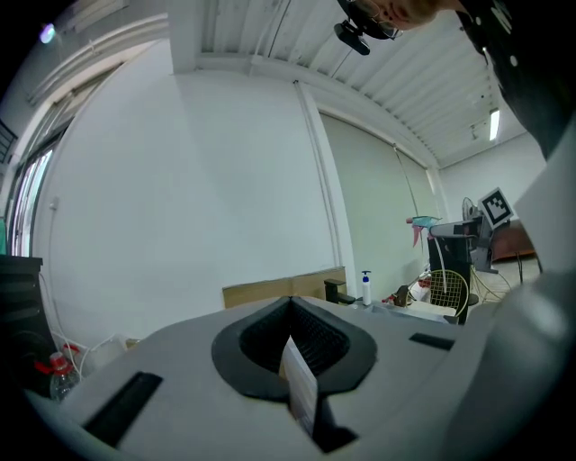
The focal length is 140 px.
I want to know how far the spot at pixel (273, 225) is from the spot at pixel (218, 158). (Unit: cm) ~45.9 cm
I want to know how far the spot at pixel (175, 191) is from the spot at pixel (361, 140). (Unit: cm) ~193.7 cm
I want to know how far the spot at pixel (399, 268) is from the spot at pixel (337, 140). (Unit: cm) ~152.8 cm
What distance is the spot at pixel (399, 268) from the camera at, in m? ~1.221 m
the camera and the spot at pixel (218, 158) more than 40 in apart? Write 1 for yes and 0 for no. 0
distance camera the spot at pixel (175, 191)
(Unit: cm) ~51.9 cm
